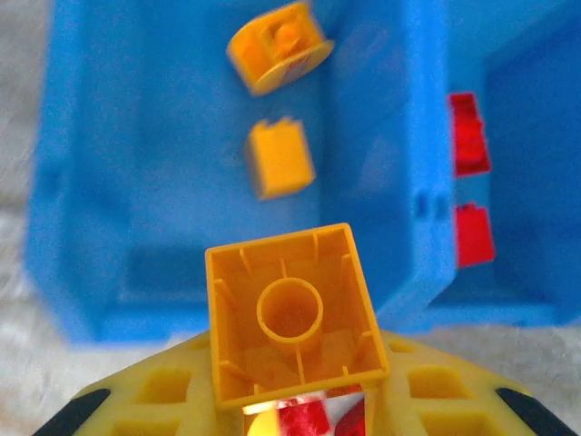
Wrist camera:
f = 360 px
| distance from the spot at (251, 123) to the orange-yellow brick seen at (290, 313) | 7.4 inches |
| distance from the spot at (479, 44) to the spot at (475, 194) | 5.0 inches |
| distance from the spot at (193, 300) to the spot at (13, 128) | 5.9 inches |
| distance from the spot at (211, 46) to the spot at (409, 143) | 6.5 inches |
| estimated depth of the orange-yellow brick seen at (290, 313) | 3.4 inches |
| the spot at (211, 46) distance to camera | 9.7 inches |
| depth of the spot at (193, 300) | 8.8 inches |
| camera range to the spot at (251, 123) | 9.8 inches |
